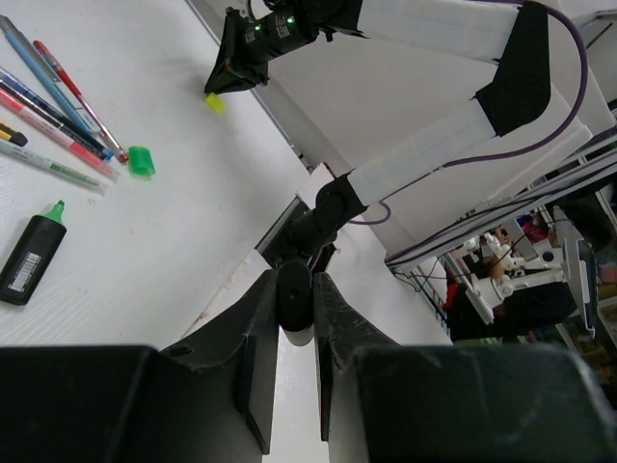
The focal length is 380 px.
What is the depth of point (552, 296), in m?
1.46
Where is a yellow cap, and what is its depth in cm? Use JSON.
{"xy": [215, 103], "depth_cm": 62.3}
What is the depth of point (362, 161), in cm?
86.9
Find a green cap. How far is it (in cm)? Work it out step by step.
Position in the image: (140, 159)
Edges: (141, 147), (141, 176)
Apparent size = 176 - 147 = 29 px
Real size ~ 3.4 cm
Depth = focal length * real size / apparent size = 380 * 3.4 / 29 = 44.6 cm
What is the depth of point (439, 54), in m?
0.74
